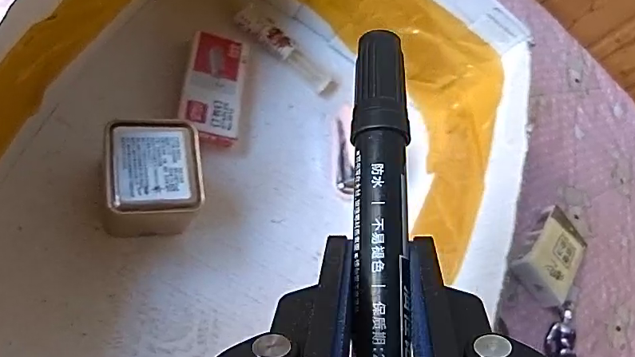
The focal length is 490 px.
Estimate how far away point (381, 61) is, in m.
0.141
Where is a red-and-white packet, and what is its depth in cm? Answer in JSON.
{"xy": [216, 90], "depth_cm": 28.5}
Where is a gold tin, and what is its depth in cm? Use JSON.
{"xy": [152, 166], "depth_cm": 21.3}
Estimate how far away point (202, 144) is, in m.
0.282
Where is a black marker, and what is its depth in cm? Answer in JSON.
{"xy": [380, 202], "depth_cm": 11.9}
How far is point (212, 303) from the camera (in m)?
0.248
